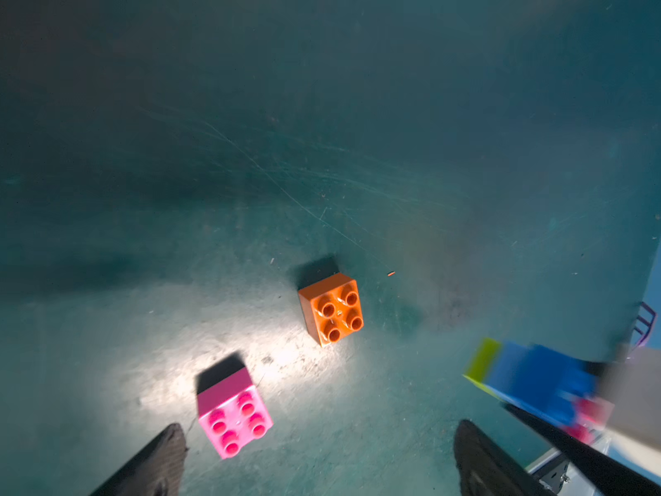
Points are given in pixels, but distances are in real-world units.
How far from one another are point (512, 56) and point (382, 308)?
0.651ft

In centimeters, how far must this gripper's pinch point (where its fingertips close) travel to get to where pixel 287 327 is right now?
8.1

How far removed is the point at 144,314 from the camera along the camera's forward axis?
5.16 inches

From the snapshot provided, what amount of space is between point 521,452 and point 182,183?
1.651 ft

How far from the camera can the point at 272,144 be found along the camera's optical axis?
14.5 centimetres

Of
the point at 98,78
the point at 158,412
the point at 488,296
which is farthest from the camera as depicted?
the point at 488,296

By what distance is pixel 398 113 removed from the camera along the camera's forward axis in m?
0.178

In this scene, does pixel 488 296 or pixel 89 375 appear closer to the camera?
pixel 89 375

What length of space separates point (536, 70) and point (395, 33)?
140 millimetres

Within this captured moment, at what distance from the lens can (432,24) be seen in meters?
0.177

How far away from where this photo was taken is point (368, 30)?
158 mm

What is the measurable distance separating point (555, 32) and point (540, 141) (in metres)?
0.075

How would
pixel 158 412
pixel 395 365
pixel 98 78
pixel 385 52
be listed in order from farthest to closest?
pixel 395 365 → pixel 385 52 → pixel 158 412 → pixel 98 78

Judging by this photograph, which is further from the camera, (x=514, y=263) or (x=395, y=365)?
(x=514, y=263)

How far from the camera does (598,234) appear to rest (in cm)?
34.2

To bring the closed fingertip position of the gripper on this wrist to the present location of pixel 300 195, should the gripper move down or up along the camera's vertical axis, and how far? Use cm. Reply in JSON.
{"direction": "up", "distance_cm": 8.2}

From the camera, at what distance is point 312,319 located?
16.2cm

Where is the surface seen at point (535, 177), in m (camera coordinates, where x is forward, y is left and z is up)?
(0.260, -0.184, 0.058)

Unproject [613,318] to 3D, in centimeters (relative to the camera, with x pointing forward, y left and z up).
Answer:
(42.2, -41.9, -9.7)

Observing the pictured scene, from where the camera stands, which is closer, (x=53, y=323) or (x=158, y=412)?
(x=53, y=323)

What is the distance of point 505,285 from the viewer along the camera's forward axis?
0.274 m

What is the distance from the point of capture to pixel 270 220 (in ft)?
0.500

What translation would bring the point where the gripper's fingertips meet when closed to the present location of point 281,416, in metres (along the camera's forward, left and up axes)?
(0.088, 0.029, -0.051)

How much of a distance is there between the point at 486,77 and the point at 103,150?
9.34 inches

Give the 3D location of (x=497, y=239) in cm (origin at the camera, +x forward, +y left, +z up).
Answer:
(25.2, -14.7, 0.7)

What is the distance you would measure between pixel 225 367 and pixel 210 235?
72mm

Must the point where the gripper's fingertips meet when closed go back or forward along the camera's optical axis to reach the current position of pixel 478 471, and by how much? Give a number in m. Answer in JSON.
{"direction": "back", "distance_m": 0.018}
